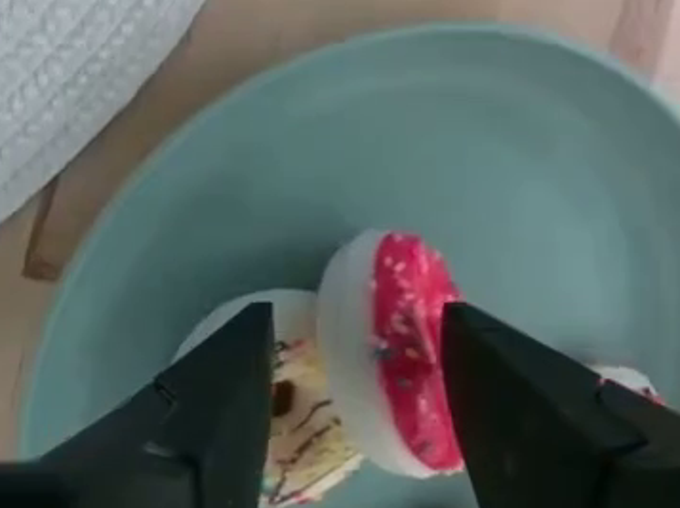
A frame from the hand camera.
Input: If I poke the left side of the cream mini donut near (x=296, y=406), as seen in the image, does it move closer to the red-pink mini donut near (x=400, y=347)? Return JSON.
Output: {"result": "yes"}
Input: Is the teal plate near (x=543, y=158) less or more of a hazard to an arm working on the right side of the view than to one on the left? Return JSON.
Output: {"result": "more"}
